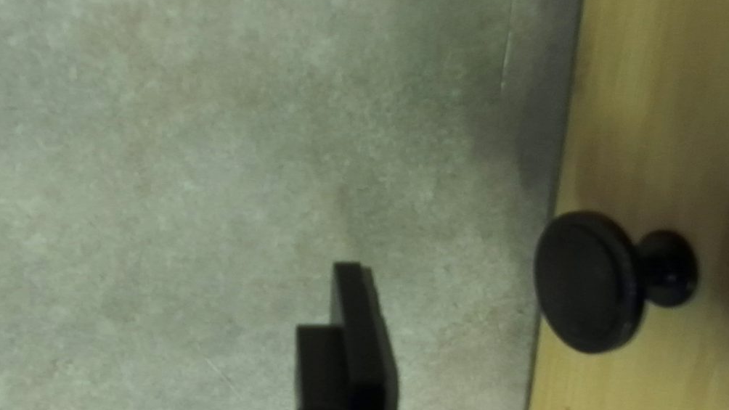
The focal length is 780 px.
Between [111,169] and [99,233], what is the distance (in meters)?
0.01

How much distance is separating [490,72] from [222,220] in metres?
0.08

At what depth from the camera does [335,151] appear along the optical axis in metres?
0.19

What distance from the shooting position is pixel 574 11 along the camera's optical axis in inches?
8.17

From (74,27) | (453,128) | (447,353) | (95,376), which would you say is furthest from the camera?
(447,353)

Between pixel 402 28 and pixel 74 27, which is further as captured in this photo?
pixel 402 28

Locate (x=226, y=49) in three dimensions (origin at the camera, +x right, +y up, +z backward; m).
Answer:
(-0.030, 0.033, -0.169)

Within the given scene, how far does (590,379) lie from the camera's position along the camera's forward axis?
0.667ft

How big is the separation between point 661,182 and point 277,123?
0.08 m

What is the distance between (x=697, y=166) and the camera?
16.8 centimetres

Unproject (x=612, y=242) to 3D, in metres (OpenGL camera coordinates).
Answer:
(0.052, -0.008, -0.174)

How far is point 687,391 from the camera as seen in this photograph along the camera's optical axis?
0.571 ft

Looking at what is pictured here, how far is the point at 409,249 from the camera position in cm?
20.6

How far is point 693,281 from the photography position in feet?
0.55

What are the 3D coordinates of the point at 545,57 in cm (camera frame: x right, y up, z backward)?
(4.5, 3.7, -20.8)

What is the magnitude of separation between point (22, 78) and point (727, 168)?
140 millimetres

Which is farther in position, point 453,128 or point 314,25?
point 453,128

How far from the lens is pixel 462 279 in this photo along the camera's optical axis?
8.53 inches

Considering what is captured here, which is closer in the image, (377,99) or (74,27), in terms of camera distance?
(74,27)

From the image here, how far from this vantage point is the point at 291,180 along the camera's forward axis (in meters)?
0.18

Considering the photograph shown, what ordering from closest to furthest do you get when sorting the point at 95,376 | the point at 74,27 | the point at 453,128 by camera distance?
the point at 74,27 < the point at 95,376 < the point at 453,128

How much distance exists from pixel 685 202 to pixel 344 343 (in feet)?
0.28
